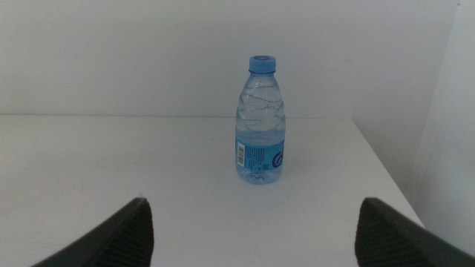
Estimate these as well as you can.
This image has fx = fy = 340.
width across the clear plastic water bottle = 6.2 centimetres
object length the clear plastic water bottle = 16.5 centimetres
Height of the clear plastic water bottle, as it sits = 16.2 centimetres
